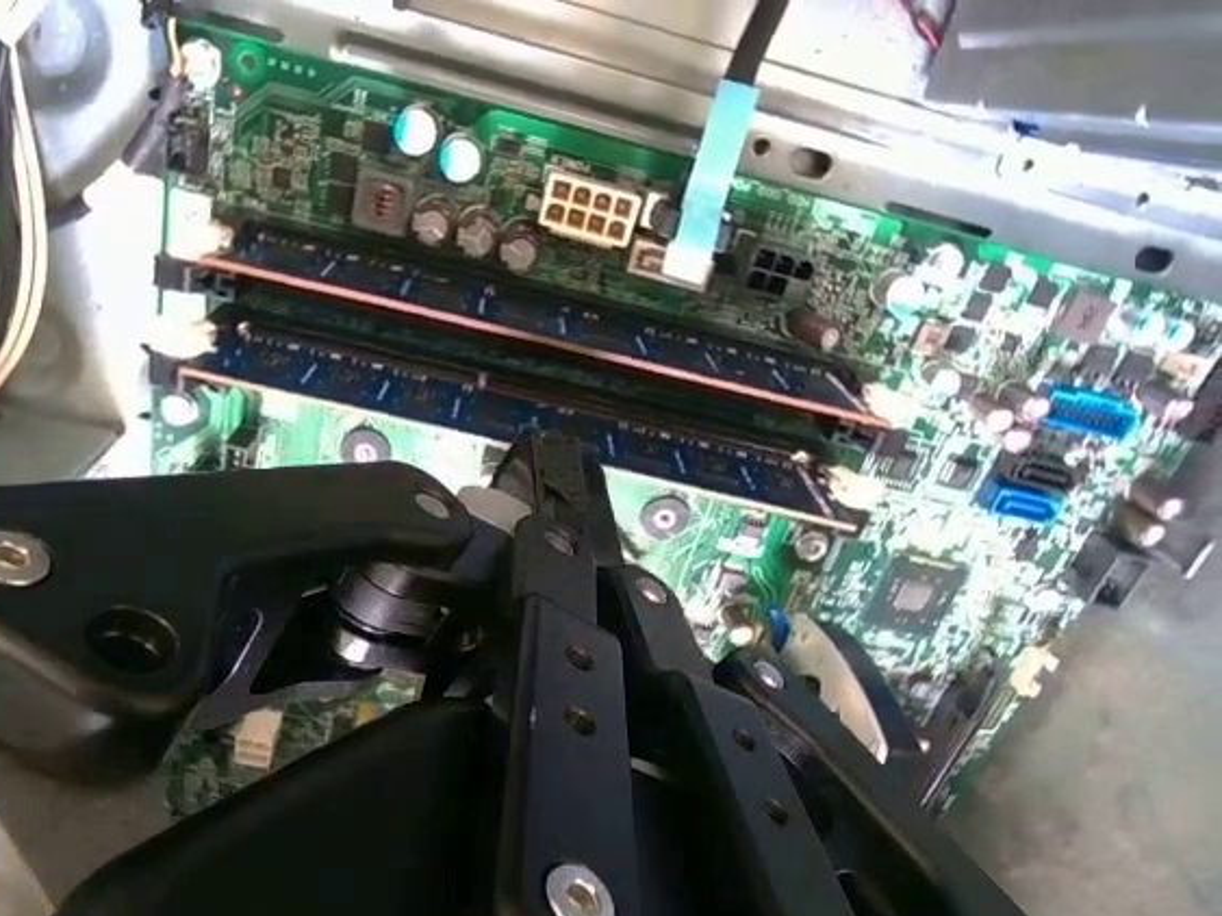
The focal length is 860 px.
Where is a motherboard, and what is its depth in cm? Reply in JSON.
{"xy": [487, 248], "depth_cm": 17.2}
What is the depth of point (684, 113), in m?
0.18
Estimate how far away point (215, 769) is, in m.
0.25
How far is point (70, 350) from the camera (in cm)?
20.2
